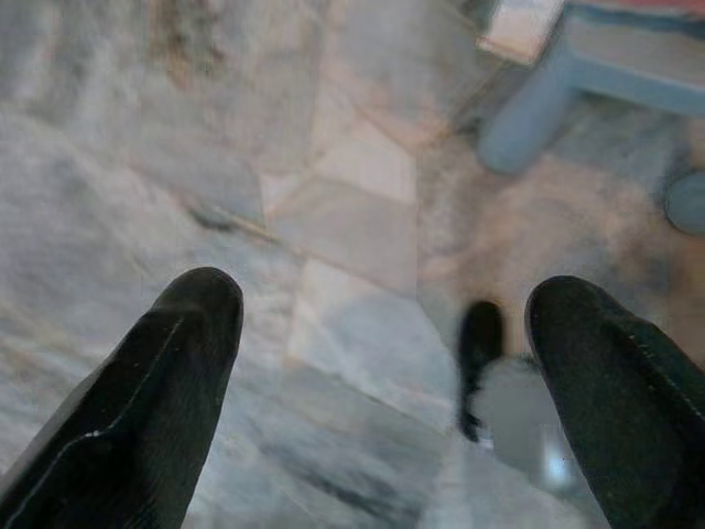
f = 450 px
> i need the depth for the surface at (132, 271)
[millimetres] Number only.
734
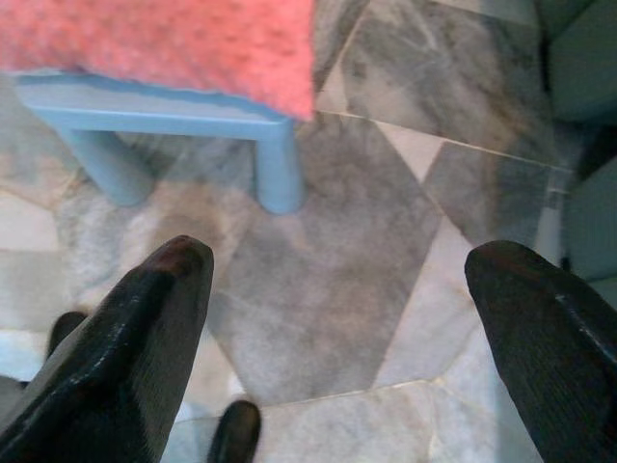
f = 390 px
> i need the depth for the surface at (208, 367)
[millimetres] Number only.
649
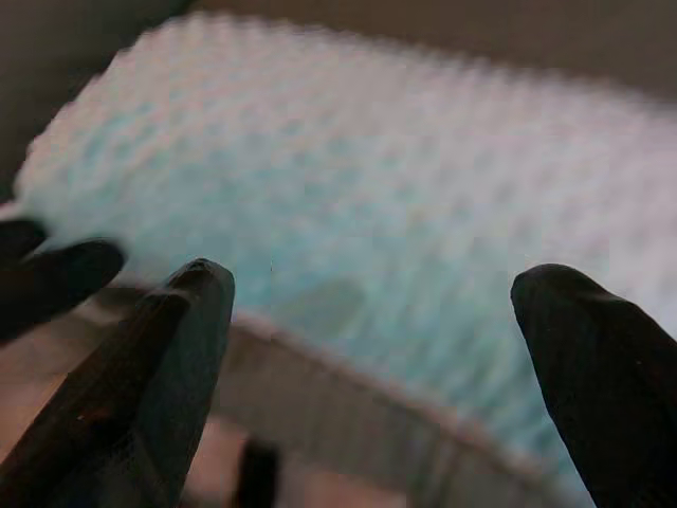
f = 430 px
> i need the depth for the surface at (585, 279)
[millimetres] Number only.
87
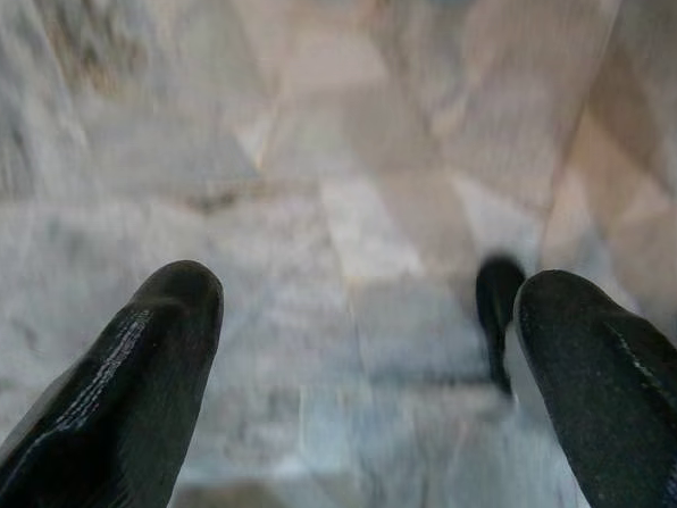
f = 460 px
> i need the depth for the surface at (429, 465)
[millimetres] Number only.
680
